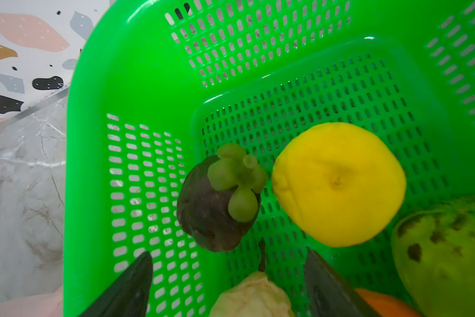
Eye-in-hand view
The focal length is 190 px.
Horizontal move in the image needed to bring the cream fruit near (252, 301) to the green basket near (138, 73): left.
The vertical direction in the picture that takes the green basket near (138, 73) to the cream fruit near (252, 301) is down.
